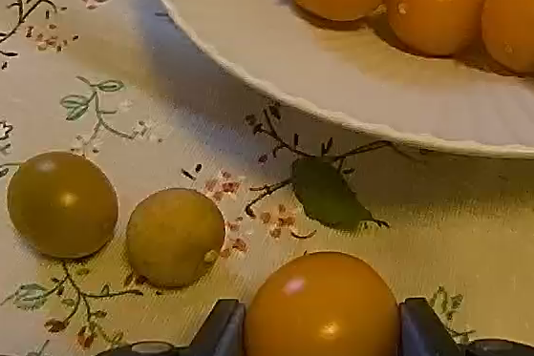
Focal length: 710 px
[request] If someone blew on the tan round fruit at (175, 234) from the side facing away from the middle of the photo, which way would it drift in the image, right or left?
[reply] right
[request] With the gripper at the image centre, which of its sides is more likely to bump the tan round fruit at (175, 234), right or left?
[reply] left
